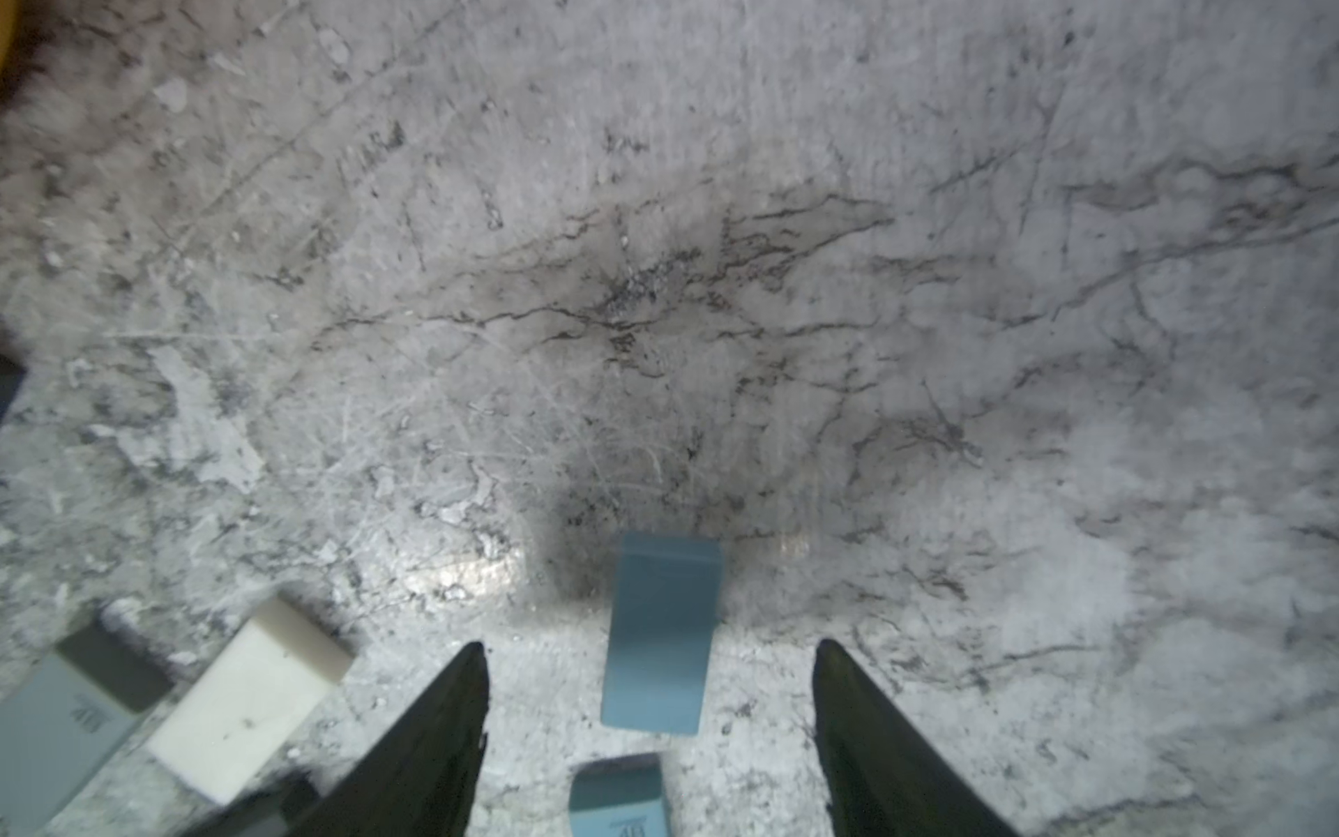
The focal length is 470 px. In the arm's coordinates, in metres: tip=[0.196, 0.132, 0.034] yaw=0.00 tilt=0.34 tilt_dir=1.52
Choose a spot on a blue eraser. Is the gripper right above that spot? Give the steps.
Blue eraser: at (660, 630)
Going straight down, the gripper lands at: (655, 628)
Gap right in the picture ≈ 0.001 m
Gap up in the picture ≈ -0.001 m
Picture right, in the arm's axes = (cos(yaw), sin(yaw)) = (cos(0.00), sin(0.00)) = (1.000, 0.000)
Picture up, in the arm's axes = (-sin(yaw), cos(yaw)) = (0.000, 1.000)
Move = gap right × picture right + gap up × picture up = 0.001 × (1.000, 0.000) + (-0.001) × (0.000, 1.000) = (0.001, -0.001) m
New position = tip + move = (0.196, 0.132) + (0.001, -0.001) = (0.197, 0.131) m
Distance to move = √(0.001² + (-0.001)²) = 0.001 m
Lined up (within 0.02 m)? 0.001 < 0.02, so yes
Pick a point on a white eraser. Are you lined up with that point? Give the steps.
White eraser: at (250, 695)
Going straight down, the gripper lands at: (655, 628)
Gap right in the picture ≈ -0.098 m
Gap up in the picture ≈ -0.017 m
Picture right, in the arm's axes = (cos(yaw), sin(yaw)) = (cos(0.00), sin(0.00)) = (1.000, 0.000)
Picture up, in the arm's axes = (-sin(yaw), cos(yaw)) = (0.000, 1.000)
Move = gap right × picture right + gap up × picture up = -0.098 × (1.000, 0.000) + (-0.017) × (0.000, 1.000) = (-0.098, -0.017) m
New position = tip + move = (0.196, 0.132) + (-0.098, -0.017) = (0.098, 0.115) m
Distance to move = √((-0.098)² + (-0.017)²) = 0.099 m
Lined up (within 0.02 m)? 0.099 ≥ 0.02, so no
